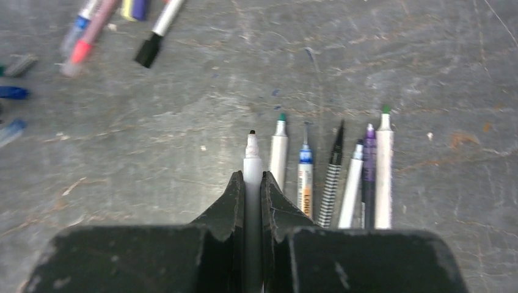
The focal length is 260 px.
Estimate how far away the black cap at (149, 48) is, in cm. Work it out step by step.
Physical size ≈ 3.2 cm
Edges: (141, 64), (157, 35)
Size in pixels = √((157 − 141)² + (64 − 35)²) = 33 px
Depth = focal length × physical size / size in pixels = 260 × 3.2 / 33 = 25.2 cm
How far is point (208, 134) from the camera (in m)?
0.246
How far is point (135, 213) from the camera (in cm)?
26.5
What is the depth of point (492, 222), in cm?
19.7
